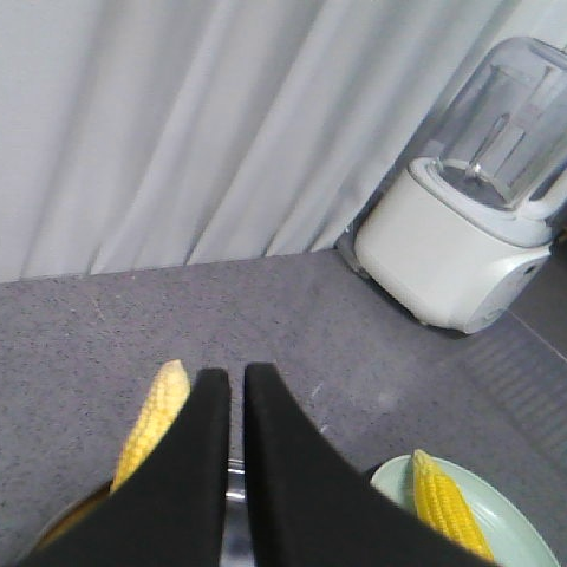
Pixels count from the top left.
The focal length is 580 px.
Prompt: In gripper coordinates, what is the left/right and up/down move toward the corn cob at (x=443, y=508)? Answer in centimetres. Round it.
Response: Go 18 centimetres to the right and 31 centimetres down.

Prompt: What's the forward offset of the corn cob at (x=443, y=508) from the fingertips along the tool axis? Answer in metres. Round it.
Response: The corn cob at (x=443, y=508) is 0.27 metres ahead.

